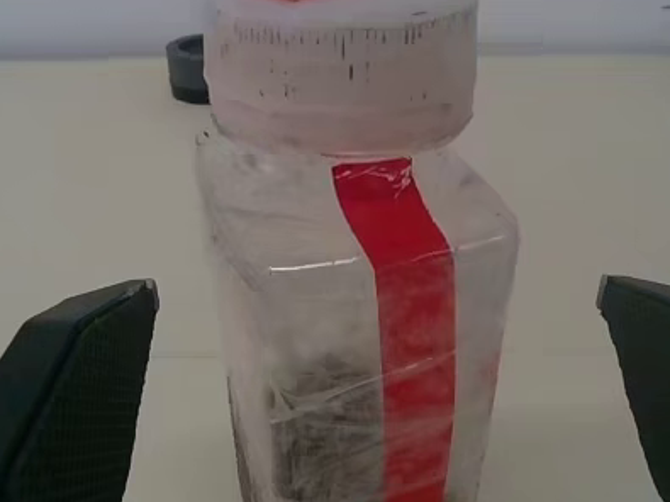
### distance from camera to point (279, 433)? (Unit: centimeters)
10.8 cm from the camera.

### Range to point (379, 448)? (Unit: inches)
That's 4.4 in.

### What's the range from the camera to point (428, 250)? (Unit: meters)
Roughly 0.095 m.

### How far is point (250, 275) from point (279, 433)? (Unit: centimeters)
Estimated: 2.9 cm.

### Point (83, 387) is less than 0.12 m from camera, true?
Yes

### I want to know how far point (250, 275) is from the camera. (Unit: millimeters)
95 mm, roughly.

